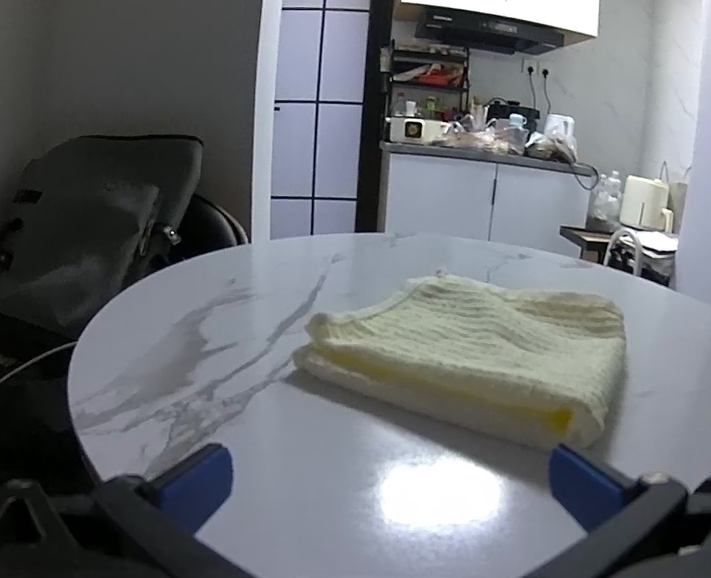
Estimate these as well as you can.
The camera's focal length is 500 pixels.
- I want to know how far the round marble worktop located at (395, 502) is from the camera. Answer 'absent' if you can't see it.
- 17.0cm
